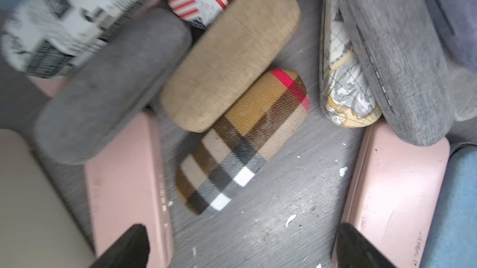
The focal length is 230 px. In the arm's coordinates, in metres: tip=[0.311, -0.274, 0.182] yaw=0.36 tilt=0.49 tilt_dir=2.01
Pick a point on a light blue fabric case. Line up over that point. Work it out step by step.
Light blue fabric case: pixel (464, 223)
Spot straight below the gripper: (241, 168)
Offset right in the image: about 0.213 m
Offset up in the image: about -0.055 m
Image right, in the arm's axes = (cos(yaw), sin(yaw)) = (cos(0.36), sin(0.36)) = (0.936, 0.352)
Image up, in the arm's axes = (-sin(yaw), cos(yaw)) = (-0.352, 0.936)
Move = offset right * image right + offset up * image up = 0.213 * (0.936, 0.352) + (-0.055) * (-0.352, 0.936) = (0.219, 0.023) m
Target = tip + move = (0.311, -0.274) + (0.219, 0.023) = (0.530, -0.251) m
Length of the move = sqrt(0.219^2 + 0.023^2) = 0.220 m
Lined up already (within 0.02 m)? 0.220 >= 0.02, so no
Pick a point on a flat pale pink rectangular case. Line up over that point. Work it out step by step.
Flat pale pink rectangular case: pixel (129, 195)
Spot straight below the gripper: (241, 168)
Offset right in the image: about -0.108 m
Offset up in the image: about -0.027 m
Image right, in the arm's axes = (cos(yaw), sin(yaw)) = (cos(0.36), sin(0.36)) = (0.936, 0.352)
Image up, in the arm's axes = (-sin(yaw), cos(yaw)) = (-0.352, 0.936)
Move = offset right * image right + offset up * image up = -0.108 * (0.936, 0.352) + (-0.027) * (-0.352, 0.936) = (-0.092, -0.063) m
Target = tip + move = (0.311, -0.274) + (-0.092, -0.063) = (0.219, -0.337) m
Length of the move = sqrt((-0.092)^2 + (-0.063)^2) = 0.112 m
Lined up already (within 0.02 m)? 0.112 >= 0.02, so no
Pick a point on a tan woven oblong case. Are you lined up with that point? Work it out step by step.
Tan woven oblong case: pixel (230, 53)
Spot straight below the gripper: (241, 168)
Offset right in the image: about -0.009 m
Offset up in the image: about 0.098 m
Image right, in the arm's axes = (cos(yaw), sin(yaw)) = (cos(0.36), sin(0.36)) = (0.936, 0.352)
Image up, in the arm's axes = (-sin(yaw), cos(yaw)) = (-0.352, 0.936)
Move = offset right * image right + offset up * image up = -0.009 * (0.936, 0.352) + 0.098 * (-0.352, 0.936) = (-0.043, 0.089) m
Target = tip + move = (0.311, -0.274) + (-0.043, 0.089) = (0.268, -0.185) m
Length of the move = sqrt((-0.043)^2 + 0.089^2) = 0.099 m
Lined up (within 0.02 m)? 0.099 >= 0.02, so no
